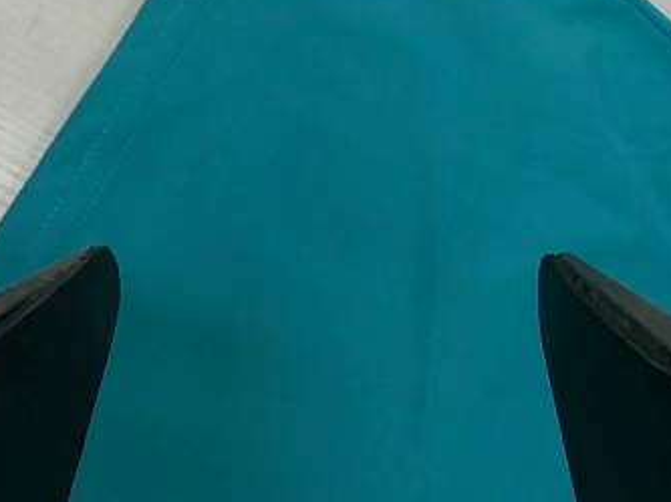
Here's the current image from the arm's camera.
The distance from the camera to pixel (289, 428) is 26.8 cm.
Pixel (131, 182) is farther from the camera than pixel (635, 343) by 14.9 cm.
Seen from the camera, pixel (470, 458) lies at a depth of 29.5 cm.
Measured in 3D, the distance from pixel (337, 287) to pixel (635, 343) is 17.9 cm.
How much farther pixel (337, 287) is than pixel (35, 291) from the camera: 15.6 cm.
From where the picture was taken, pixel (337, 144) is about 27.5 cm away.
